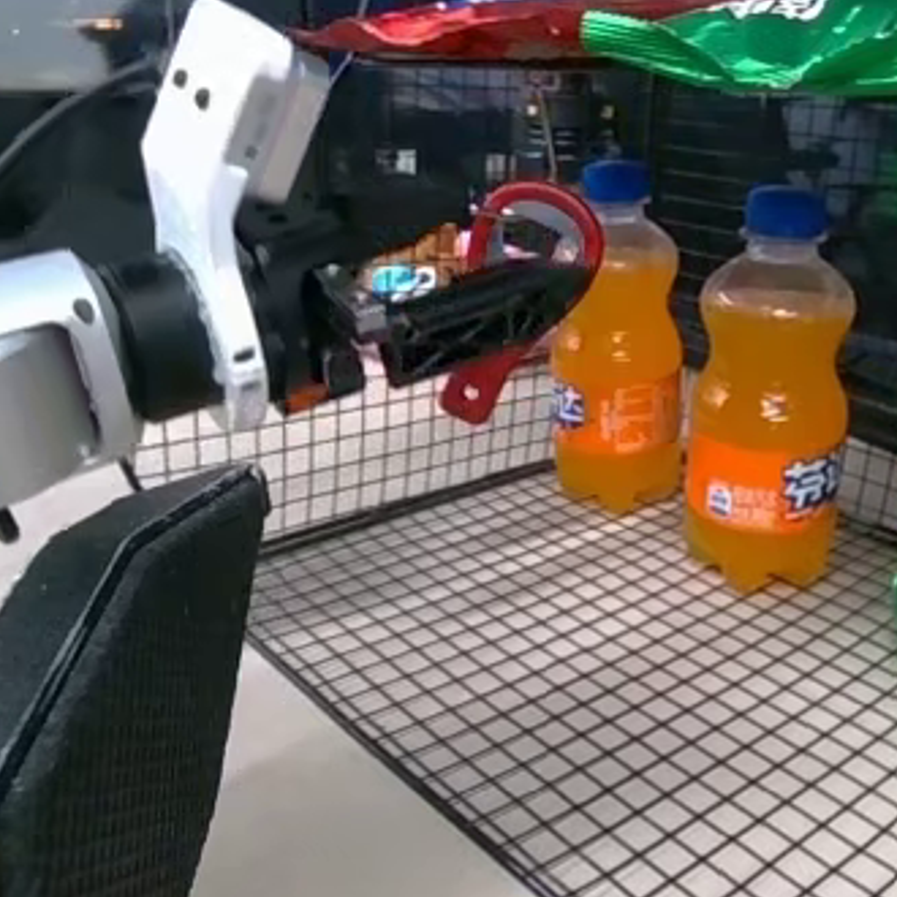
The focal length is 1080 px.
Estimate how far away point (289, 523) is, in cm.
47.4
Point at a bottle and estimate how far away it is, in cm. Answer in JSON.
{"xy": [778, 311], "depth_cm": 39.6}
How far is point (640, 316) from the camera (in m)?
0.476
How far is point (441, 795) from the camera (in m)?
0.318
